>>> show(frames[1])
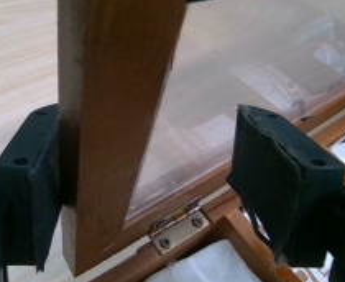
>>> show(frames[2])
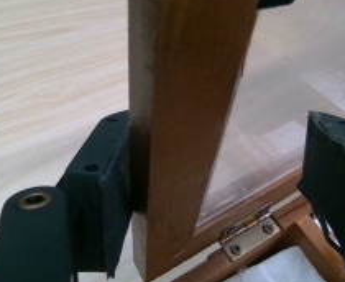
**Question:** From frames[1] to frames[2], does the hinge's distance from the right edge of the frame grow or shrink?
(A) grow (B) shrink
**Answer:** (B)

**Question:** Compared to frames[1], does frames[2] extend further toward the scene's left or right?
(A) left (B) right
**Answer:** (A)

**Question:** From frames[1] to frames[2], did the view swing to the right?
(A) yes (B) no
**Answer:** (B)

